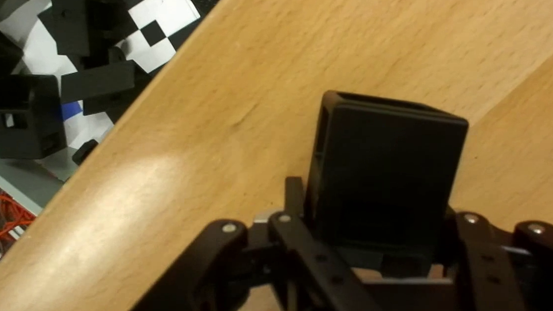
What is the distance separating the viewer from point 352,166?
121 millimetres

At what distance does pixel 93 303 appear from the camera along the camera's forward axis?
193 millimetres

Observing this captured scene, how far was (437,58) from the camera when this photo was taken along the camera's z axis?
0.498 ft

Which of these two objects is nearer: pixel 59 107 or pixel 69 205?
pixel 69 205

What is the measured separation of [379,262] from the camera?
13.0 cm

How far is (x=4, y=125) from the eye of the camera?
0.371m

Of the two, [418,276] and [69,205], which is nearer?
[418,276]

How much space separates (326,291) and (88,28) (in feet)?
1.189

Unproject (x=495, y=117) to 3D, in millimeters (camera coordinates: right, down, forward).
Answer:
(98, -17, 158)

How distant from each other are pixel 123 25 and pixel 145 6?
0.031 metres

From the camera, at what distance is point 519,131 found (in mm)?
160

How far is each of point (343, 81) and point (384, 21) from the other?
30 mm

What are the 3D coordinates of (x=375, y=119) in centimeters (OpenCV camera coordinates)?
(3.2, -1.2, 11.6)

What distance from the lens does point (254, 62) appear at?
0.155 meters

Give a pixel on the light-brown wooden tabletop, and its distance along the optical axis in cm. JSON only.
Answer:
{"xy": [248, 137], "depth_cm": 16.4}

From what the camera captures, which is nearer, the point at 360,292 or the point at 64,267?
the point at 360,292

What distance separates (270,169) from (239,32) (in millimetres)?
62

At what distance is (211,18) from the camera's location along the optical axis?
15.1cm
